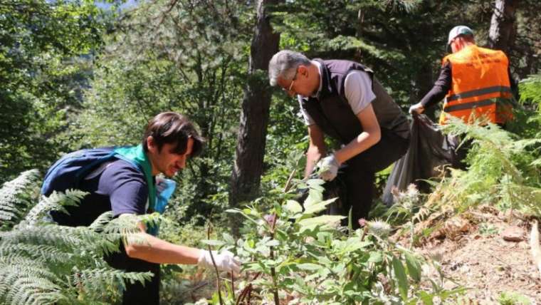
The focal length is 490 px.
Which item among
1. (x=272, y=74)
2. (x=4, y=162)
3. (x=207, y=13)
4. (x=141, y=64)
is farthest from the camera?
(x=141, y=64)

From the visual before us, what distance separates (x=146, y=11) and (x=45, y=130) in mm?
3945

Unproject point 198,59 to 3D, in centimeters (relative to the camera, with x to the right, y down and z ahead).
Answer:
(-201, -258, 1370)

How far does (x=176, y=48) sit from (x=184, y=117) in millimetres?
9226

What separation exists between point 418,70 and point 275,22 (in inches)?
92.6

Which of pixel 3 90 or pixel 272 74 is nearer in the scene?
pixel 272 74

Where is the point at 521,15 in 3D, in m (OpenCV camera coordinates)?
(5.50, -3.00, 10.83)

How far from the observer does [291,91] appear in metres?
3.37

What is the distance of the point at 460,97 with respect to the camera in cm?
504

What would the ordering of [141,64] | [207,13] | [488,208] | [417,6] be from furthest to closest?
[141,64] → [207,13] → [417,6] → [488,208]

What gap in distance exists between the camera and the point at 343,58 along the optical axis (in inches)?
293

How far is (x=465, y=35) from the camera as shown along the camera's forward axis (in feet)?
16.9

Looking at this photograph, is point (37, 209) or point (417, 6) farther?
point (417, 6)

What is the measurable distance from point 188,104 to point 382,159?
13.1 meters

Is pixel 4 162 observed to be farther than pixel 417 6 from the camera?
Yes

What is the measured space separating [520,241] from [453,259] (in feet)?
1.60

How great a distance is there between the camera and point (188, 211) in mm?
13477

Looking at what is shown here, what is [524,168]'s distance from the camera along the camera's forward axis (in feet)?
13.4

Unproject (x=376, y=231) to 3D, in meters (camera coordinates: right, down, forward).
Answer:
(0.38, 0.28, 1.79)

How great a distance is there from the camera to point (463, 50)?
5.07 meters

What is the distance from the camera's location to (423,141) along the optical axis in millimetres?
5336

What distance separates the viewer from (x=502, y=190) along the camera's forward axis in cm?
373

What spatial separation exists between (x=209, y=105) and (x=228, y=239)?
46.5 ft
